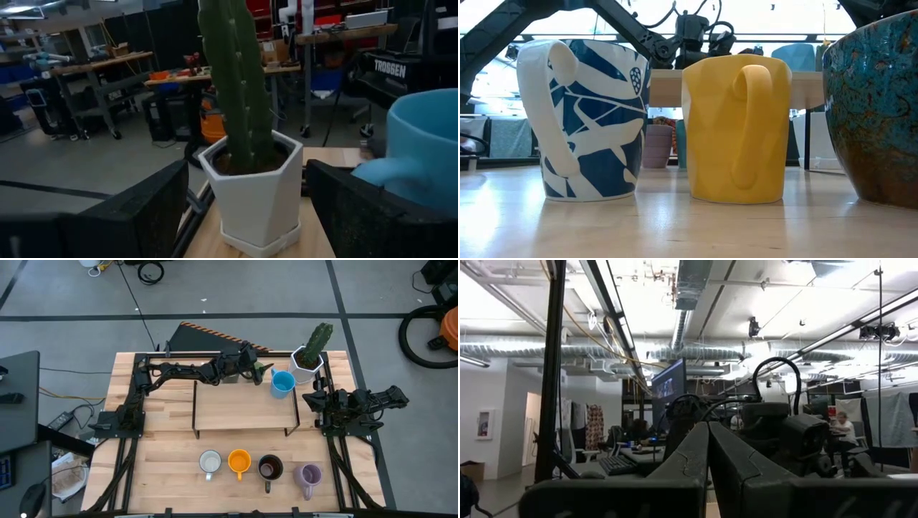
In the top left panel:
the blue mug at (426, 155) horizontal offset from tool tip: Right: 0.07 m.
